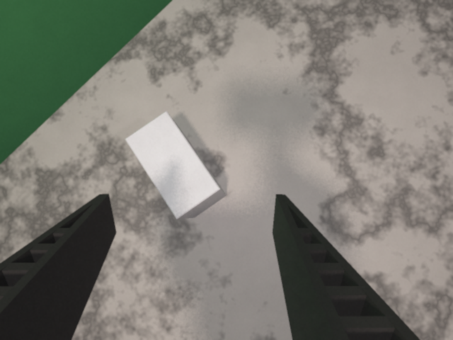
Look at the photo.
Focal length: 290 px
How far are the tips of the gripper jaws from the box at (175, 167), in cm?
12.1
is the spot at (261, 178) more right than the gripper fingers
Yes
How far must I translate sideways so my jaws align with the spot at (70, 143), in cm?
left 14.9
what depth is the spot at (70, 143) at
I need it in cm.
30.5
How far must you still advance to be level with the spot at (197, 134), in cm?
20.1
